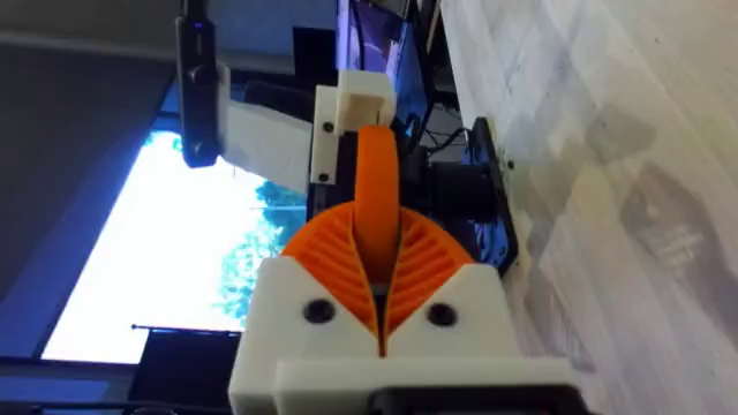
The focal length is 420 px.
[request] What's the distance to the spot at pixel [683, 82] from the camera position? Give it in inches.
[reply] 8.5 in
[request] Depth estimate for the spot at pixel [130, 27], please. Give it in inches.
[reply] 136.9 in
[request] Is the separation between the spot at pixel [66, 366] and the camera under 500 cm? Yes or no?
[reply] Yes
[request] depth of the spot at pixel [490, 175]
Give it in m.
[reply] 0.457 m
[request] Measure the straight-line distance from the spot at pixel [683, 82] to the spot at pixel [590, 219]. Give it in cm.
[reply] 10.2 cm
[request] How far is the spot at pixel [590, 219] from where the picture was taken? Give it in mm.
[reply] 286 mm
